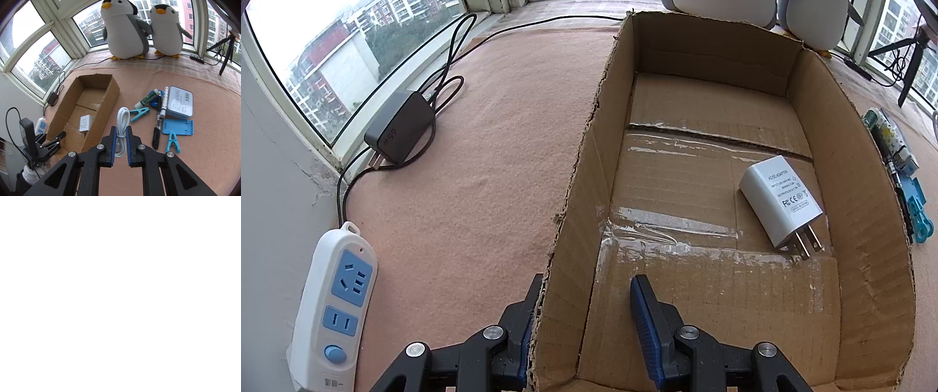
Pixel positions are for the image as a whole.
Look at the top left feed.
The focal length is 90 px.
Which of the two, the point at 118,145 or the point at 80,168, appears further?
the point at 118,145

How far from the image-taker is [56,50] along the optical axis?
0.429m

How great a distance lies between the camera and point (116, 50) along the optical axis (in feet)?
1.104

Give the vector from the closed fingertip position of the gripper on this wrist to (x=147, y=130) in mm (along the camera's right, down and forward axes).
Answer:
(61, 23, 78)

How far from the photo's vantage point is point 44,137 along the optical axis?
222 mm

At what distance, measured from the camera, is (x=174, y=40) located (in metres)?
0.225

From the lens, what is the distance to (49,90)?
45.5 centimetres

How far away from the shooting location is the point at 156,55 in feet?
1.078

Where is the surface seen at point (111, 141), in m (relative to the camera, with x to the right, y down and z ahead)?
(-0.009, 0.036, 0.087)

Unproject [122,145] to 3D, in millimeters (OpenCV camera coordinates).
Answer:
(2, 54, 116)

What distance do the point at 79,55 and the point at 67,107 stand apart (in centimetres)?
44.9

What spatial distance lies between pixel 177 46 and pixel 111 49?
0.270 metres

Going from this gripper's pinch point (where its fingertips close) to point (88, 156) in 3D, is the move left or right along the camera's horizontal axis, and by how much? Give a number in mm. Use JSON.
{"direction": "left", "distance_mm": 28}

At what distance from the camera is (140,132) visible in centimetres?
21.0

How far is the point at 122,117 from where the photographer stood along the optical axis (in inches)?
4.59

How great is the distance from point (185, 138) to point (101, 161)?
194 mm

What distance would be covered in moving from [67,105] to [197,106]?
0.406m

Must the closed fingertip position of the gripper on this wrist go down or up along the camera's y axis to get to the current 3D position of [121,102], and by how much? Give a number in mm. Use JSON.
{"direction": "up", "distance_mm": 41}

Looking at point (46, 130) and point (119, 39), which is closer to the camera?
point (119, 39)

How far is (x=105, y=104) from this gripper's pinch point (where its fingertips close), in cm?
10.5

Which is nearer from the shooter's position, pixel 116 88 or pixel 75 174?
pixel 75 174

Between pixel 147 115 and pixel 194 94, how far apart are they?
15.5 centimetres

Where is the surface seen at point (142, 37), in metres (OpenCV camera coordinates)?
(0.079, -0.251, 0.277)

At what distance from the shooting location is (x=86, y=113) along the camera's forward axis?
11.30 inches

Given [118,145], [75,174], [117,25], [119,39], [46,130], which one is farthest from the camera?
[46,130]

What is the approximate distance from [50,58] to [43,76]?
0.412 ft

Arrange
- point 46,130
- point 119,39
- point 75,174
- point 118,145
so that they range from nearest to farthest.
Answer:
point 75,174
point 118,145
point 119,39
point 46,130
